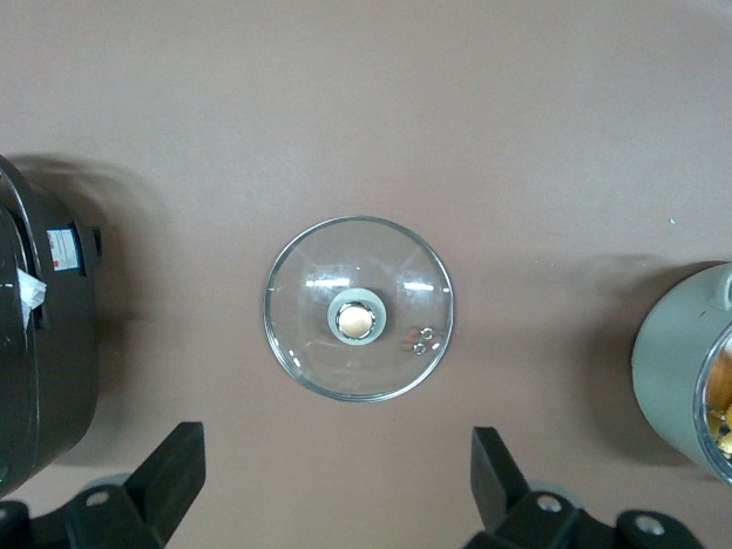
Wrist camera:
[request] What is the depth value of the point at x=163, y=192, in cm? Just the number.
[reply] 57.5
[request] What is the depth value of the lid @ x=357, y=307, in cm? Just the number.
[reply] 52.2
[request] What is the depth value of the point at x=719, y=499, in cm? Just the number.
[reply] 58.4
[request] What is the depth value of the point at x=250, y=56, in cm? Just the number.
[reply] 55.0
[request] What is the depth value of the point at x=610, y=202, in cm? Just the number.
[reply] 54.8
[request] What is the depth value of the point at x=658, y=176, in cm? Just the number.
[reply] 54.1
